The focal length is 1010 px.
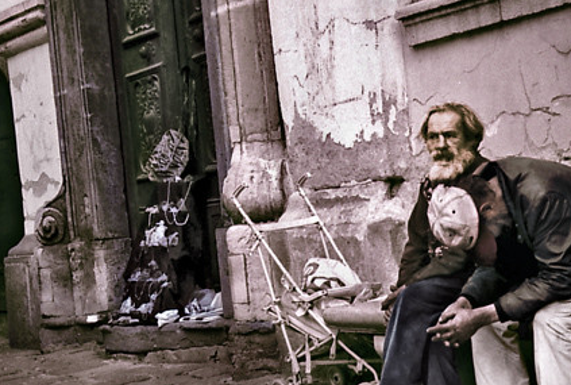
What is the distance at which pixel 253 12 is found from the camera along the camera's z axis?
7317mm

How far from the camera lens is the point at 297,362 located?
224 inches

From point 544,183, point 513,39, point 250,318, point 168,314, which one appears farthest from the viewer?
point 168,314

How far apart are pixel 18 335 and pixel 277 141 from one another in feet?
13.1

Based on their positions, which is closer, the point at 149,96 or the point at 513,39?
the point at 513,39

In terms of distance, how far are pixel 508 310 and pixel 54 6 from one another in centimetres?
680

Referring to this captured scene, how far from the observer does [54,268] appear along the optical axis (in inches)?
381

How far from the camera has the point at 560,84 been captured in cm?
515

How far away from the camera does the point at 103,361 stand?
323 inches

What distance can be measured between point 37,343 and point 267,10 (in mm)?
4254

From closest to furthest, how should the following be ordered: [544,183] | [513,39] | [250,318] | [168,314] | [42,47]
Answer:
1. [544,183]
2. [513,39]
3. [250,318]
4. [168,314]
5. [42,47]

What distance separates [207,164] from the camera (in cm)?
868

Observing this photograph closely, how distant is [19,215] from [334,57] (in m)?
5.64

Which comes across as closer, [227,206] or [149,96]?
[227,206]

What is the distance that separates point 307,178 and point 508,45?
6.03 feet

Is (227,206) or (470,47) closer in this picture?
(470,47)

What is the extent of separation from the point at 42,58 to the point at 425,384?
6913 millimetres

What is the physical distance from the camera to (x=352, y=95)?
253 inches

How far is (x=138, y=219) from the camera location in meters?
9.50

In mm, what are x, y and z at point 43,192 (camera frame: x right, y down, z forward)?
(-2337, 10, 10236)

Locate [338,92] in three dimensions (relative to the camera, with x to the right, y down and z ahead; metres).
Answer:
(0.34, -0.64, 6.54)

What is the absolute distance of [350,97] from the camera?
6455 millimetres

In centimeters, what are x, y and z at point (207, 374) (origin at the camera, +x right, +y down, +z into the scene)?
(-53, 126, 701)
